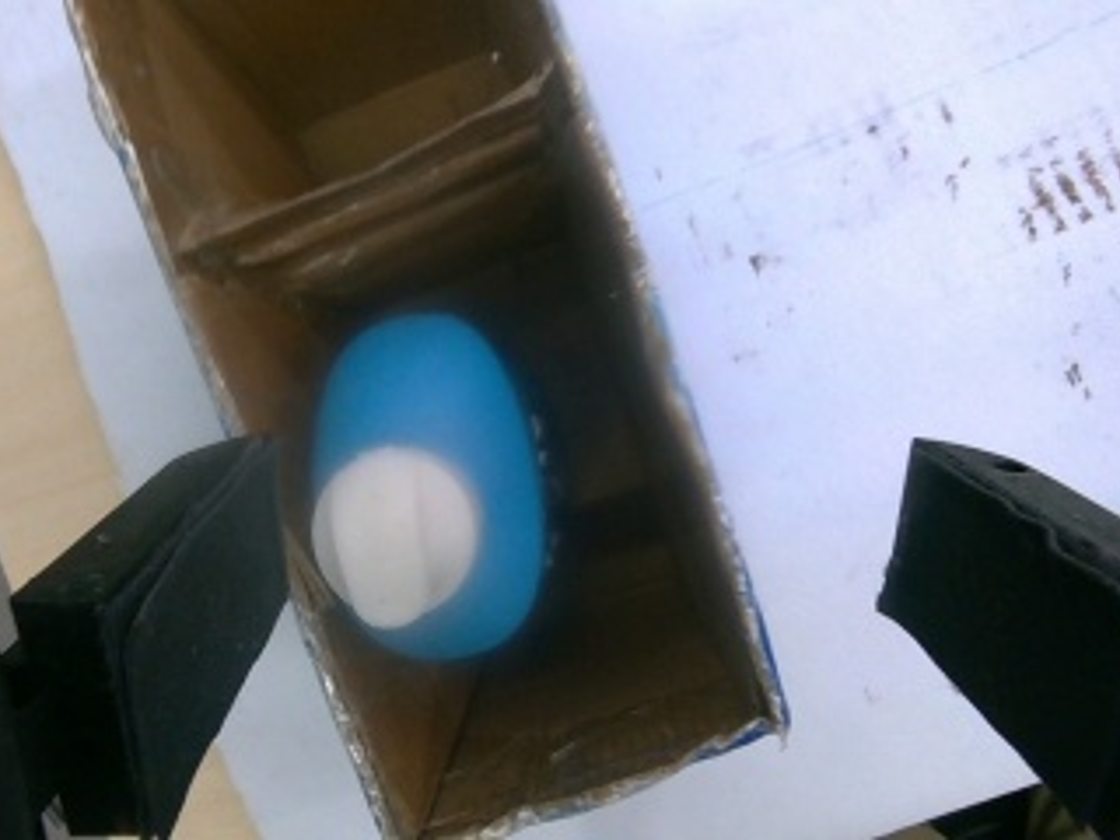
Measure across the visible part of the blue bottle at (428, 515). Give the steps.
Actual span ≈ 7.8 cm
Edge pixels: (428, 316), (428, 656)
Span in pixels = 656 - 316 = 340 px
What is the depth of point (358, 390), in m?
0.167
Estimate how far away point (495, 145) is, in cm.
19.1
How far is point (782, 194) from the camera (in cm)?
32.9
